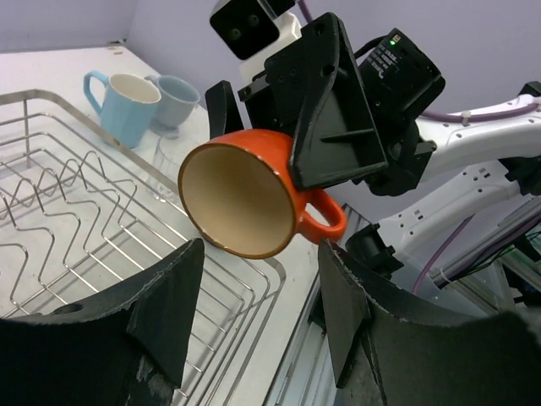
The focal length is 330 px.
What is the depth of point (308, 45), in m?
0.202
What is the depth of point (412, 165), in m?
0.329
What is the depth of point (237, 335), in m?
0.444
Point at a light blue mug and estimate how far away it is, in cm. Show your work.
Pixel: (127, 112)
Edge pixels: (84, 90), (151, 119)
Size in pixels = √((151 - 84)² + (119 - 90)²) = 73 px
Actual size ≈ 12.6 cm
Distance from the camera = focal length · actual size / size in pixels = 330 · 12.6 / 73 = 57.0 cm
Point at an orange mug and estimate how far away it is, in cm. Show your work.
Pixel: (241, 199)
Edge pixels: (244, 130), (274, 254)
Size in pixels = √((274 - 244)² + (254 - 130)²) = 128 px
Actual size ≈ 6.3 cm
Distance from the camera = focal length · actual size / size in pixels = 330 · 6.3 / 128 = 16.2 cm
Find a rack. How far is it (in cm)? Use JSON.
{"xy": [85, 224], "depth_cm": 44.6}
